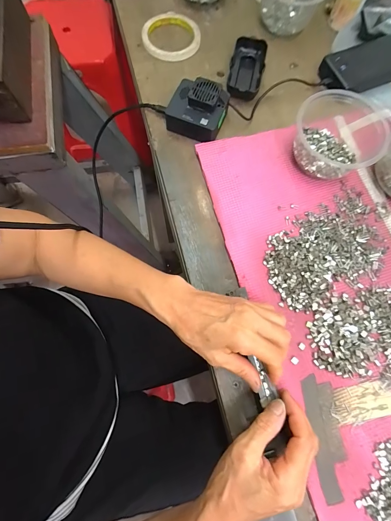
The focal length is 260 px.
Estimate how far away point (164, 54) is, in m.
0.440
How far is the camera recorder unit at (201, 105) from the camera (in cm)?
38.8
